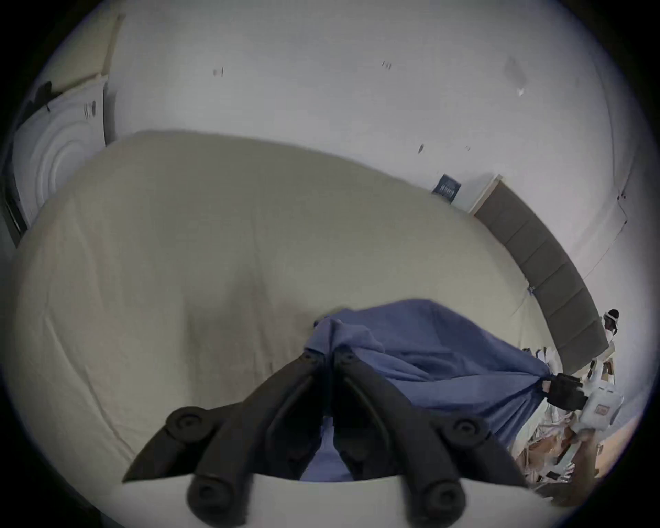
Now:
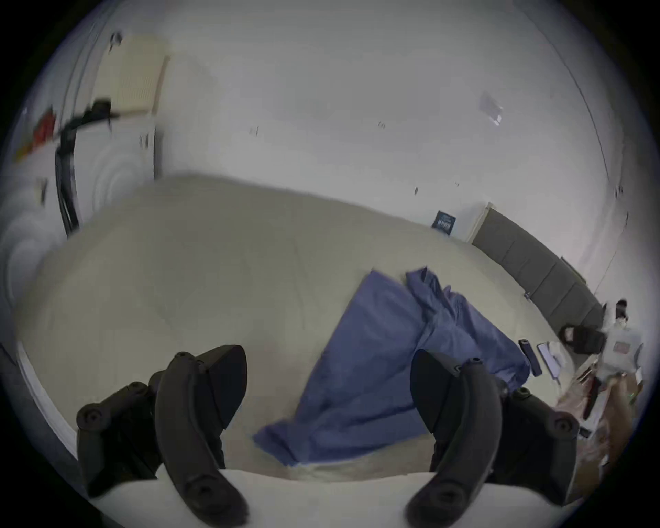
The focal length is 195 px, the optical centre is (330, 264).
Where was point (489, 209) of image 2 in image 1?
[498, 182]
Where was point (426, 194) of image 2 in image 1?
[431, 154]
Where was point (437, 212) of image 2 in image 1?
[441, 176]
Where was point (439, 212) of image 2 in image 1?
[444, 177]
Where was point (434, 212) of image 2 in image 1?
[438, 176]
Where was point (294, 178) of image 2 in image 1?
[269, 126]
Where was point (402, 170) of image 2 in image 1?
[406, 123]
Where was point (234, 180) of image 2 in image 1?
[196, 133]
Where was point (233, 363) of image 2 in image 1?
on the gripper
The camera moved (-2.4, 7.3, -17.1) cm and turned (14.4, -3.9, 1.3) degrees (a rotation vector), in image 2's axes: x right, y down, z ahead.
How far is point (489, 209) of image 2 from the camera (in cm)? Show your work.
Same point in image 1: (498, 182)
Lens distortion: too large to triangulate
Depth by eye ~ 106.2 cm
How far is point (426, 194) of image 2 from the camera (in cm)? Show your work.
Same point in image 1: (431, 154)
Lens distortion: too large to triangulate
Depth by eye ~ 108.4 cm
